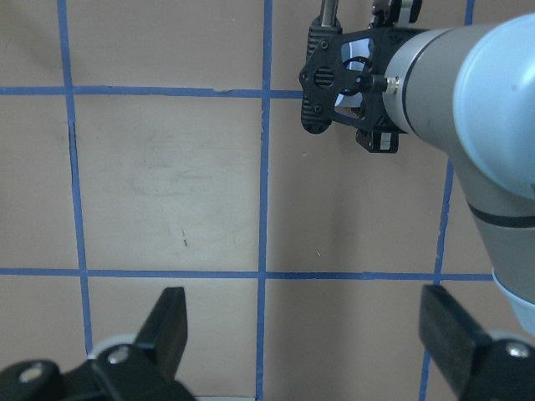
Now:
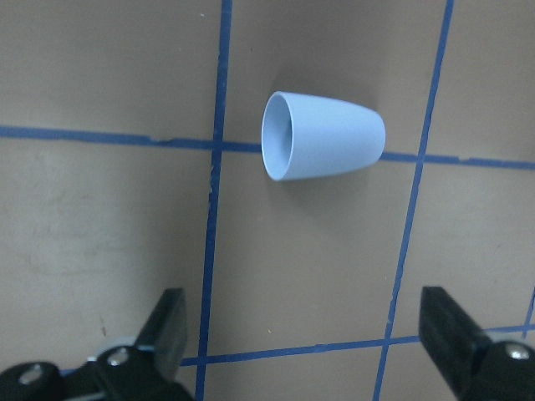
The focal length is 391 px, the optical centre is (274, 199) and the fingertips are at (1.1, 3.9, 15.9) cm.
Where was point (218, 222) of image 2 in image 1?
[270, 157]
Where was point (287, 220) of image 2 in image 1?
[330, 155]
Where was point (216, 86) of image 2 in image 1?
[263, 46]
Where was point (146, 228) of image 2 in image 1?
[214, 161]
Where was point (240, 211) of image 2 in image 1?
[287, 148]
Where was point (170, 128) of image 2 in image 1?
[228, 81]
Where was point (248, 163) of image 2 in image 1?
[292, 107]
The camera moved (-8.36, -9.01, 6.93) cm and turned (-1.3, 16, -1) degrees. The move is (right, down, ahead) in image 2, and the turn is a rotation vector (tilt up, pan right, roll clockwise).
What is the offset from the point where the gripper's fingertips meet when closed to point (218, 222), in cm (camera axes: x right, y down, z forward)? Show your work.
Same point in image 1: (270, 157)
Lens distortion: small
With the camera's turn undone = (270, 157) rotated by (1.3, -16, 1) degrees = (158, 145)
Shift in y = 145 - 222 = -77 px
Pixels from centre = 145 - 199 = -54 px
Depth = (focal length * move down - pixels from centre * move ahead) / shift = (391 * (-9.01) - (-54) * 6.93) / (-77) = (-3522.91 - (-374.22)) / (-77) = -3148.69 / (-77) = 40.9 cm
Right of the camera = (x - centre x) * depth / focal length = (218 - 274) * 40.9 / 391 = -5.9 cm
Down from the camera = (y - centre y) * depth / focal length = (222 - 199) * 40.9 / 391 = 2.4 cm
Offset = (right, down, depth) - fingertips = (-5.9, 2.4, 40.9) - (1.1, 3.9, 15.9) = (-7.0, -1.5, 25.0) cm
Would the fingertips close on that exact spot? no
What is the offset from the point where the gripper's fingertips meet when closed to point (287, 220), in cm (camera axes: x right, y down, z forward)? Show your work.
Same point in image 1: (330, 155)
Lens distortion: small
With the camera's turn undone = (330, 155) rotated by (1.3, -16, 1) degrees = (221, 146)
Shift in y = 146 - 220 = -74 px
Pixels from centre = 146 - 199 = -53 px
Depth = (focal length * move down - pixels from centre * move ahead) / shift = (391 * (-9.01) - (-53) * 6.93) / (-74) = (-3522.91 - (-367.29)) / (-74) = -3155.62 / (-74) = 42.6 cm
Right of the camera = (x - centre x) * depth / focal length = (287 - 274) * 42.6 / 391 = 1.4 cm
Down from the camera = (y - centre y) * depth / focal length = (220 - 199) * 42.6 / 391 = 2.3 cm
Offset = (right, down, depth) - fingertips = (1.4, 2.3, 42.6) - (1.1, 3.9, 15.9) = (0.3, -1.6, 26.7) cm
Would the fingertips close on that exact spot? no
